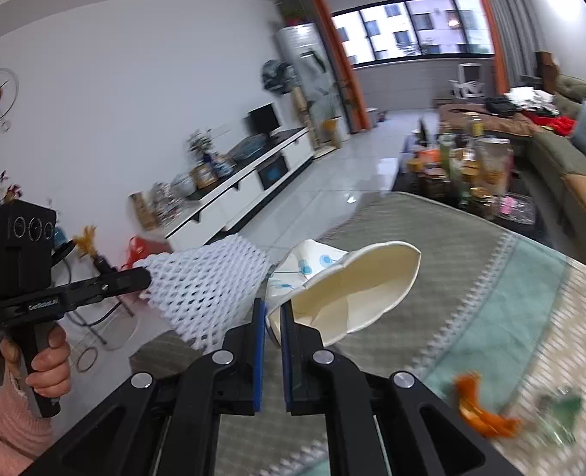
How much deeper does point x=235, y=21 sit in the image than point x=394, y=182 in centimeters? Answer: Roughly 102.1cm.
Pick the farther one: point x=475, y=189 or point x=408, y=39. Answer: Point x=408, y=39.
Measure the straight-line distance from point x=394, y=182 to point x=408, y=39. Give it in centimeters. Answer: Roughly 380.2cm.
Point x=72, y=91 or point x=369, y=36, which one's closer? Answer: Point x=72, y=91.
